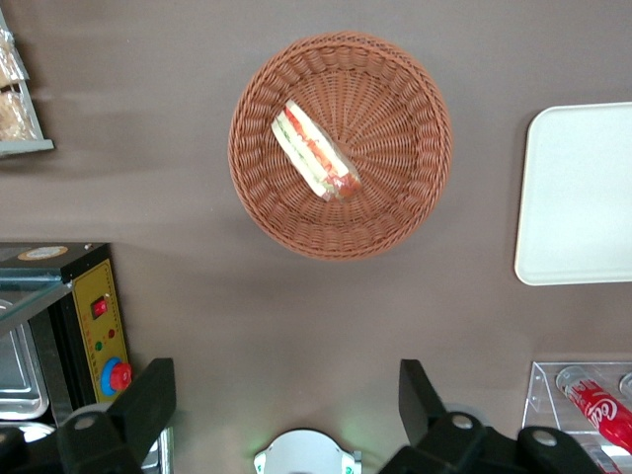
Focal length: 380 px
| tool-frame move to the sandwich | 1.1 cm to the right; 10.7 cm up; 31.7 cm forward |
| the basket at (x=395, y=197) left/right of gripper | right |
| the basket vert. offset from the gripper axis, wrist cam | 5.0 cm up |
| fingers to the basket forward along the approach axis | 40.9 cm |
